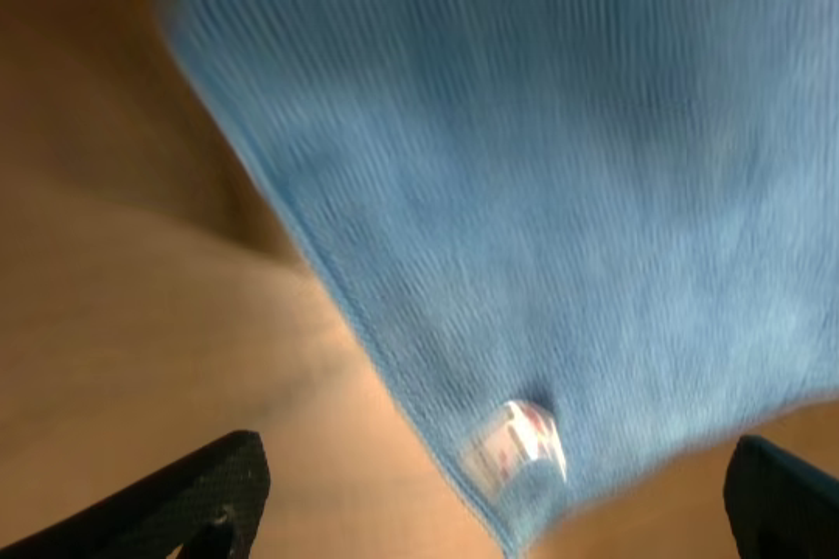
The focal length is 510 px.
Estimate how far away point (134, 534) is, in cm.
6.2
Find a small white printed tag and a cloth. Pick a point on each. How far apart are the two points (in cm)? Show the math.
Small white printed tag: pixel (516, 441), depth ≈ 16.3 cm
Cloth: pixel (628, 201), depth ≈ 13.0 cm
Gap across the image ≈ 7.8 cm
Depth gap = 16.3 − 13.0 = 3.3 cm
Distance = √(gap across the image² + depth gap²) = √(7.8² + 3.3²) = 8.5 cm
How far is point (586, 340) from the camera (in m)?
0.15
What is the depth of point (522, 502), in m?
0.18
